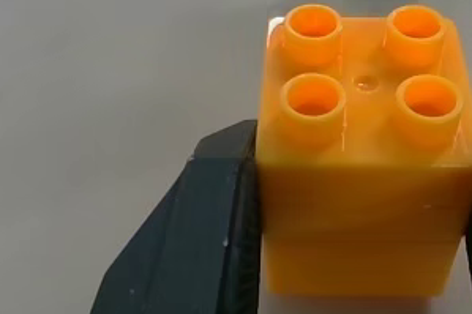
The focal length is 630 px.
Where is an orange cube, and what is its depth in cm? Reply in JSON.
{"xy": [368, 152], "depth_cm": 8.3}
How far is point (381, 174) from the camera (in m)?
0.08
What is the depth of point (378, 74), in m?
0.09
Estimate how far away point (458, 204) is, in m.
0.09
